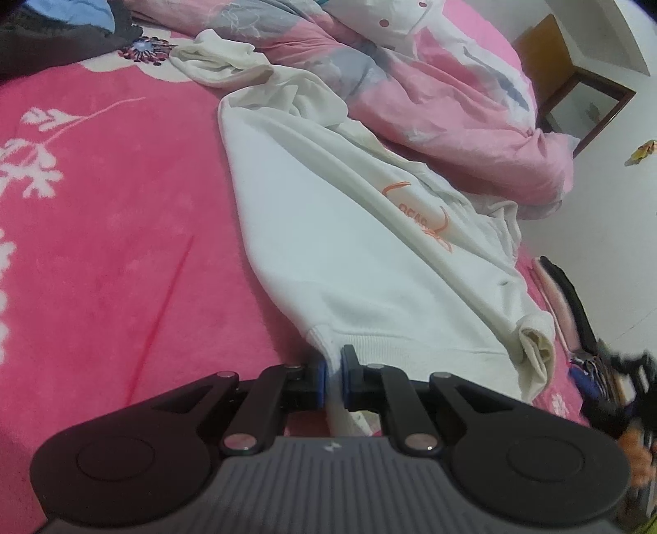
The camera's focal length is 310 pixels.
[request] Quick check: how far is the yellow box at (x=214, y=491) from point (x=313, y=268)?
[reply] No yellow box in view, so I can't say.
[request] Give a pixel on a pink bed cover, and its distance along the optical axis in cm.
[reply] (x=103, y=206), 12.6 centimetres
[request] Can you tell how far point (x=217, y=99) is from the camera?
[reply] 27.9 centimetres.
